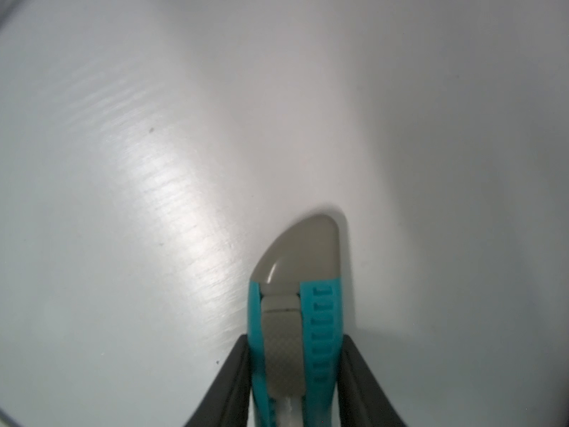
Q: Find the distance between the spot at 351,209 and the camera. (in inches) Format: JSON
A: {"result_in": 3.6}
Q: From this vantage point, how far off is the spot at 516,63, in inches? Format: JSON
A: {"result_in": 3.3}
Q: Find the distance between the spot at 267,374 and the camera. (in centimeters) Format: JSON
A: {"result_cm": 7.9}
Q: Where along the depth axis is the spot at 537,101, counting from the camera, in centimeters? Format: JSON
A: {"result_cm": 8.4}
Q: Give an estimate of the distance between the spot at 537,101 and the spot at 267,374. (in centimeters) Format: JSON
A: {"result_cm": 13.2}
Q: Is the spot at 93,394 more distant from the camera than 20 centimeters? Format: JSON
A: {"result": false}
